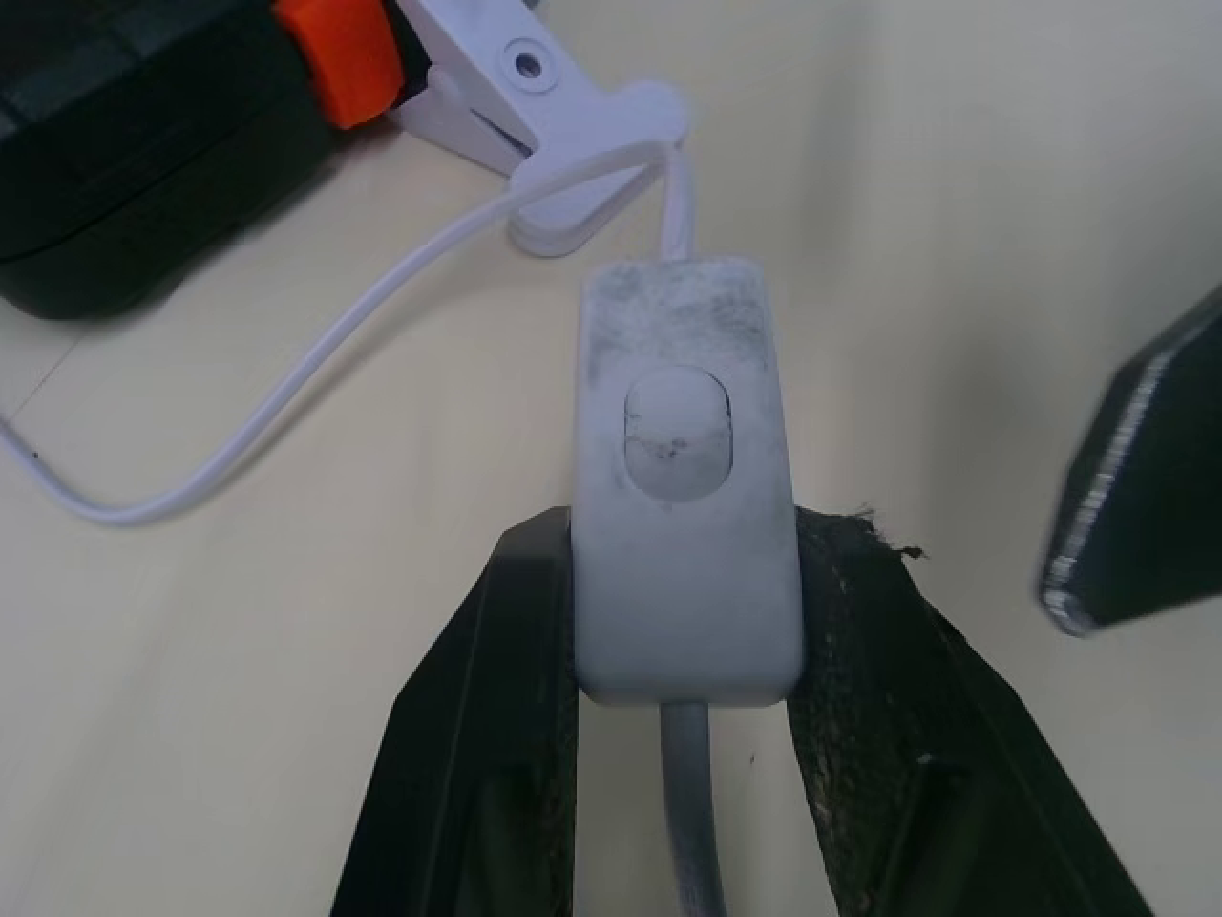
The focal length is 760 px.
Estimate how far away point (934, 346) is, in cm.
20.5
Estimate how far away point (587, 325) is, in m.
0.092
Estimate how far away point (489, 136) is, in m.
0.239
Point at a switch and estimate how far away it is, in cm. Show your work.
Location: (682, 488)
Endpoints: (625, 433), (732, 433)
Size in the image = 732 - 625 = 107 px
True size ≈ 1.2 cm
Distance = focal length × true size / size in the image = 760 × 1.2 / 107 = 8.5 cm
